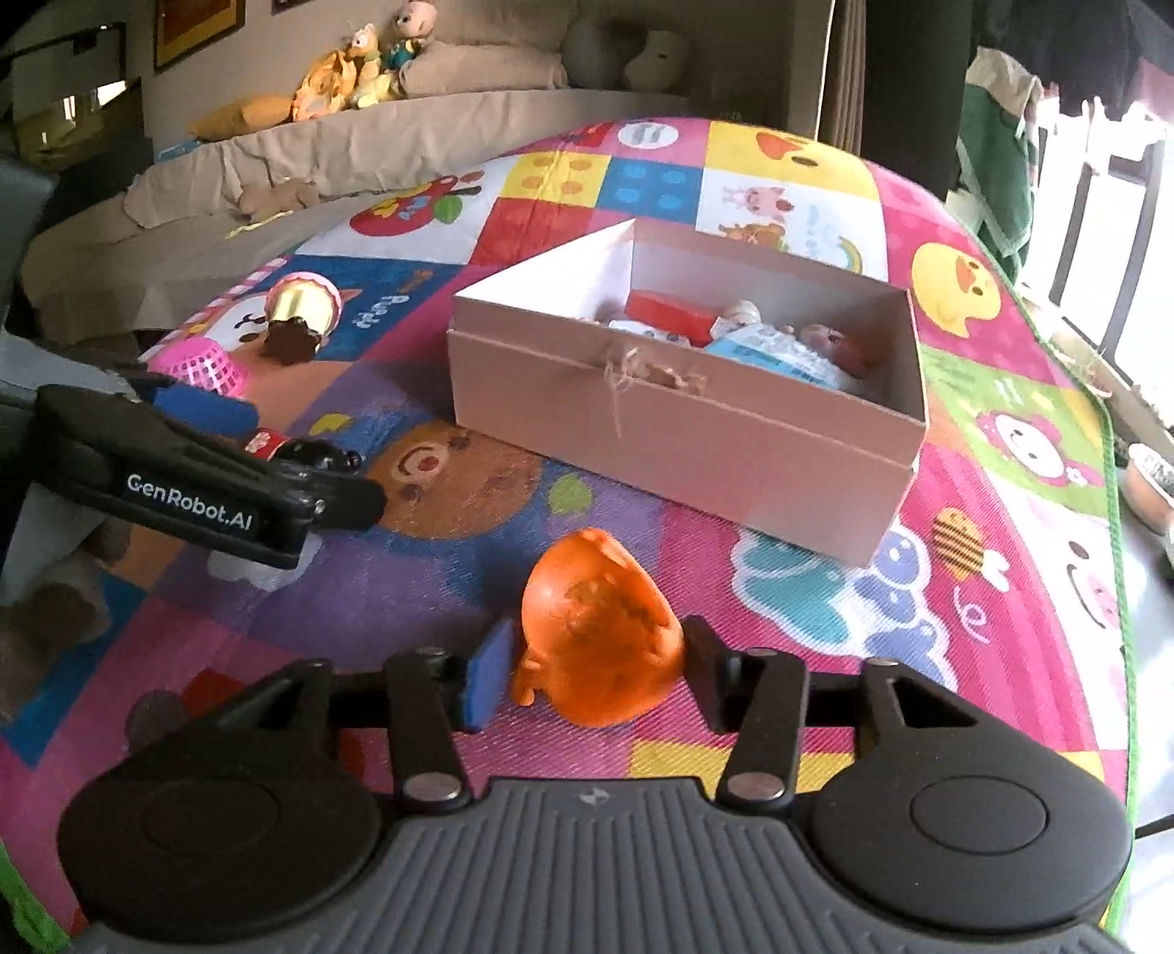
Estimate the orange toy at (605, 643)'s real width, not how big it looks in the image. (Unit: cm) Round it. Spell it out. Four centimetres
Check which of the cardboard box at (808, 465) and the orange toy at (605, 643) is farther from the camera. The cardboard box
